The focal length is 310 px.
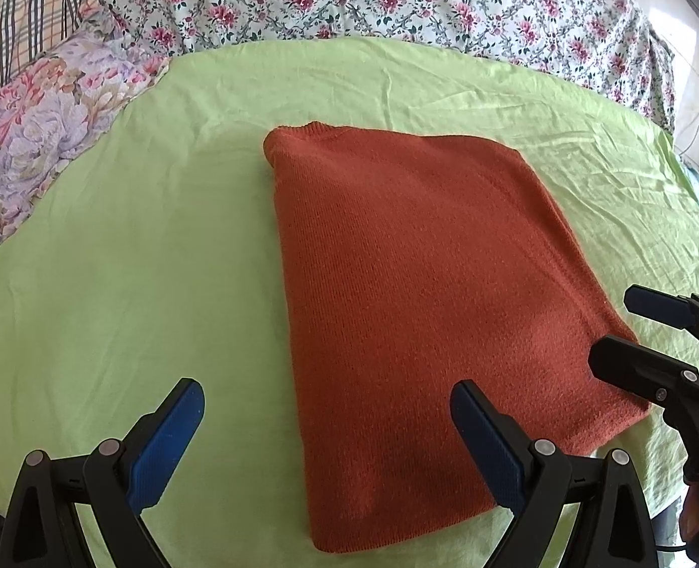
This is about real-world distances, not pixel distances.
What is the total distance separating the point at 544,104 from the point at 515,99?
0.242 feet

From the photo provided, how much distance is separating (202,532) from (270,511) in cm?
4.5

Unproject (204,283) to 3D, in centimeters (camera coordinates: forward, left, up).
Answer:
(21.3, 10.8, 0.1)

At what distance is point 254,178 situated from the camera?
0.273 m

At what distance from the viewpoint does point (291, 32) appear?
41.2 cm

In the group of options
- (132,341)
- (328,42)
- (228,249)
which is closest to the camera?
(132,341)

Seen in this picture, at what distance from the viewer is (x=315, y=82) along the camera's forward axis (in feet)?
1.201

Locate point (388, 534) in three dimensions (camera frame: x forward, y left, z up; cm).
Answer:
(11.3, -2.2, -12.1)

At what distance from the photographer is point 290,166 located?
0.223m

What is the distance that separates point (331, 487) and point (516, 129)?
1.461 feet

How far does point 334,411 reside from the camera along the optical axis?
0.138 meters

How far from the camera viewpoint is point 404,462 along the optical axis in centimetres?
12.7

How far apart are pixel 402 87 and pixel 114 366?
46.2 centimetres

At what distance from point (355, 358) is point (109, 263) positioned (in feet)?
0.792

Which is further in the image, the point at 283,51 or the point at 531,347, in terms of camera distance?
the point at 283,51

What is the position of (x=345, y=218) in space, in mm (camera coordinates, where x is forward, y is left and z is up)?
(190, 2, 41)

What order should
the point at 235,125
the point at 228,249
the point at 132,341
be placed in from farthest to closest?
the point at 235,125 → the point at 228,249 → the point at 132,341

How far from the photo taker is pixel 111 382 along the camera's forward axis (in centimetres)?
16.4

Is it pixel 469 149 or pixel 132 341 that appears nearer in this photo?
pixel 132 341

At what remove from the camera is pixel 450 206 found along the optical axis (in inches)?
8.33

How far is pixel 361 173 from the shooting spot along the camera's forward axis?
225mm

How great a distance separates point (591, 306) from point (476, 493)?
15.8cm

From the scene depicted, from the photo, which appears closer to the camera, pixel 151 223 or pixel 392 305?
pixel 392 305
